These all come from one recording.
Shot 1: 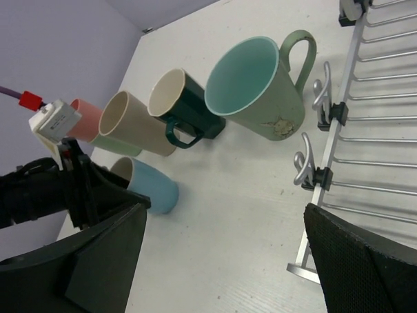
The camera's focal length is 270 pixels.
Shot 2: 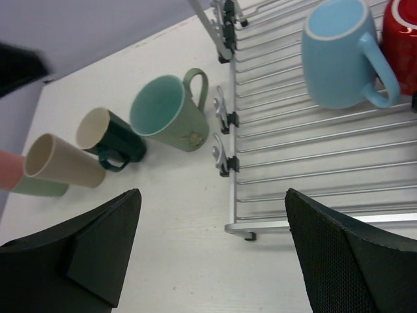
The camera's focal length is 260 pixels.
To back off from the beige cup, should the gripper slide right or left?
Right.
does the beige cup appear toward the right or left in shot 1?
Left.
